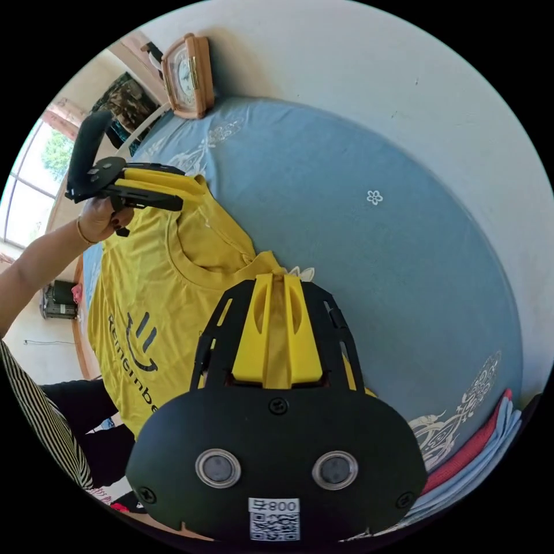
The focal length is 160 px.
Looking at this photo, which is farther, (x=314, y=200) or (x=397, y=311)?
(x=314, y=200)

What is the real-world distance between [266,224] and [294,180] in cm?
7.6

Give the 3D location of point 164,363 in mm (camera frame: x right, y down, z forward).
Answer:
(-194, 140, 213)

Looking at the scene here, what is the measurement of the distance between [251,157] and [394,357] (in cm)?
35.4

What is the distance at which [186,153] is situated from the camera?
289mm

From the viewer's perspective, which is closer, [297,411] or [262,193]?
[297,411]

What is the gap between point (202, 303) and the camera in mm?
205

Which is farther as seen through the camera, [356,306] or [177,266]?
[177,266]

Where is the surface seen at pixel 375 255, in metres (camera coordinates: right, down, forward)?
(0.110, -0.029, 0.163)

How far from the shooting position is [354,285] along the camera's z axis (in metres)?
0.17

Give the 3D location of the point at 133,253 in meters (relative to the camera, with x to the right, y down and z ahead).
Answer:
(-0.319, -0.062, 0.268)

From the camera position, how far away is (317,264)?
0.18 m

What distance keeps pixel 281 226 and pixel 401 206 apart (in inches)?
6.35

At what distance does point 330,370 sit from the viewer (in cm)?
6.0

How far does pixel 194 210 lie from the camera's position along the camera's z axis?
0.766 ft

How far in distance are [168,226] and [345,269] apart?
297 mm

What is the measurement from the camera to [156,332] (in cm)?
22.4

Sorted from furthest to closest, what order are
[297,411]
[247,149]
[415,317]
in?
[247,149], [415,317], [297,411]

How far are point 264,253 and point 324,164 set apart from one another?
0.517 ft

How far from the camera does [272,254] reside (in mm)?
193

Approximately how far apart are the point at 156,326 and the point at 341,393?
29.6 centimetres

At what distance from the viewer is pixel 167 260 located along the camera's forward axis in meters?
0.23

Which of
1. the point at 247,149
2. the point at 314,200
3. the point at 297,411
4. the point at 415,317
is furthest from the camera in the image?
the point at 247,149
